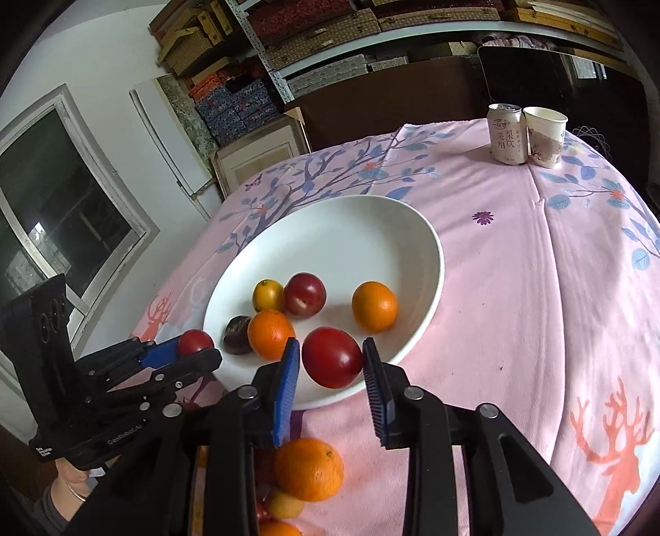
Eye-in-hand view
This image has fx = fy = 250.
**Question:** How big is the depth gap between the spot at [467, 141] and the spot at [548, 274] in m? Just the number.
**Answer:** 0.204

**Question:** Which object, the spot at [199, 239] or the spot at [174, 374], has more distance to the camera?
**Answer:** spot at [199, 239]

**Question:** For this image, is the spot at [260, 112] less than 0.8 m away from the camera?
**Answer:** No.

